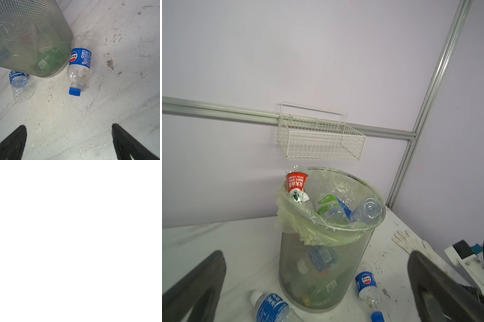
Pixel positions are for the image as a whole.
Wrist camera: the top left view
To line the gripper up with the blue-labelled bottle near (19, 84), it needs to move 16.9 centimetres to the left.
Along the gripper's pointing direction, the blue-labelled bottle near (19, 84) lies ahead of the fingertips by 21.7 centimetres.
